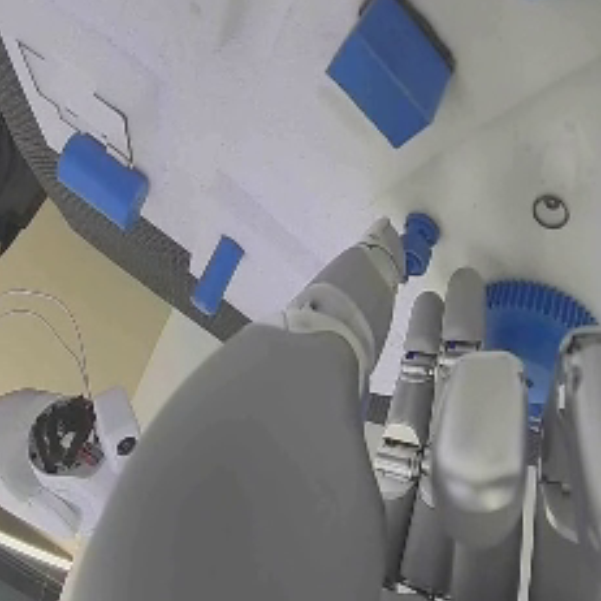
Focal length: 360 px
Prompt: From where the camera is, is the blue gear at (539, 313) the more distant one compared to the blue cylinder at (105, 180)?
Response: no

